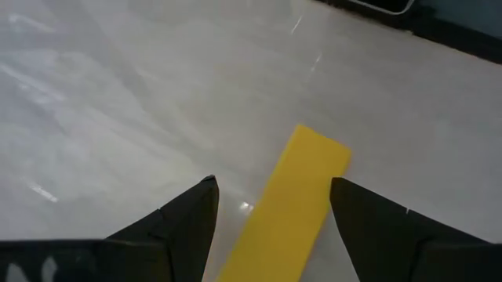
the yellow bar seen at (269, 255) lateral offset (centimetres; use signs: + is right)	-0.3
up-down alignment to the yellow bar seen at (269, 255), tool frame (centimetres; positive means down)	+3.4
